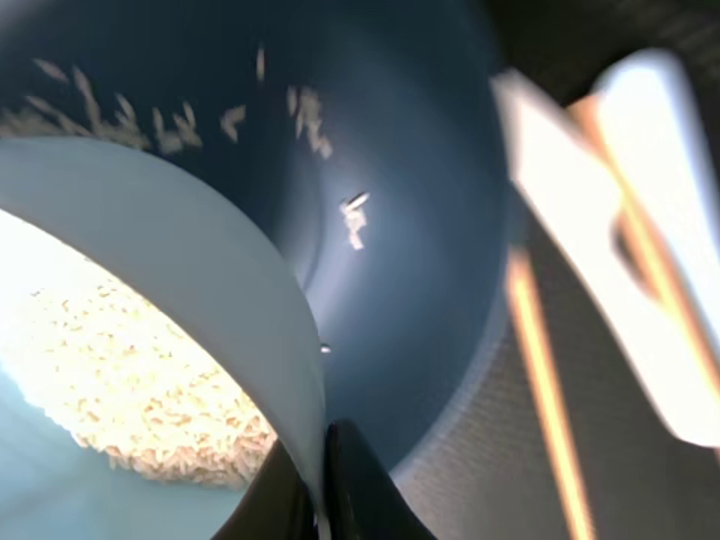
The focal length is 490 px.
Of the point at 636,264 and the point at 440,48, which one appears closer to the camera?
the point at 440,48

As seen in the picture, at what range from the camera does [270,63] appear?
0.488 ft

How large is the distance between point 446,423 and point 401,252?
0.071m

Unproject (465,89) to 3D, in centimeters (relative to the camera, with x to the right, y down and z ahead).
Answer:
(3.2, -5.6, 15.4)

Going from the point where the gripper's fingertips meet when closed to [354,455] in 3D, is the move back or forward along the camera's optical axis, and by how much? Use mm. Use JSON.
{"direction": "back", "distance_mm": 20}

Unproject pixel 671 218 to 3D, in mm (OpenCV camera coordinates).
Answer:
(102, -17, 167)

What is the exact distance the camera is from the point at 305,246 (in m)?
0.166

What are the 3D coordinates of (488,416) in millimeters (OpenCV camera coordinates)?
(49, 56, 190)

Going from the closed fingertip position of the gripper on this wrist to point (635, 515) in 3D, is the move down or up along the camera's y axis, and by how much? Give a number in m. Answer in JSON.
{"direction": "down", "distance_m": 0.066}

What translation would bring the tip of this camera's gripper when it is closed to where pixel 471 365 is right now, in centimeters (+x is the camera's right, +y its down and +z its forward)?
(4.9, 0.1, 8.8)

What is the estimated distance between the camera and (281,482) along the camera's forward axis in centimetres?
6.6

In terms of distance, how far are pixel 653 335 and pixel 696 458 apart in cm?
6.2

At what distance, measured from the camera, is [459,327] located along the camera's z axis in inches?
7.00

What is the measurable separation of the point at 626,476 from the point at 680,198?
0.111 meters

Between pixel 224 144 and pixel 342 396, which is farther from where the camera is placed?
pixel 342 396

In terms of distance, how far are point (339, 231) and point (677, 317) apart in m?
0.122

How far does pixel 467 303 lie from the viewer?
6.89 inches

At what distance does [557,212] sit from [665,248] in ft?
0.133

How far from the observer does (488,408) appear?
18.9 cm

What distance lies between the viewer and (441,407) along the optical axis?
7.33 inches

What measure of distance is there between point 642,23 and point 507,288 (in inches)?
3.53

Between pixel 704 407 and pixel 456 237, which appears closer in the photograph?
pixel 456 237

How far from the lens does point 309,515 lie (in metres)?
0.067

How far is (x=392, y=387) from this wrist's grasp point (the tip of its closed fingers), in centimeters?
9.0

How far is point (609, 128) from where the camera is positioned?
15.7 cm
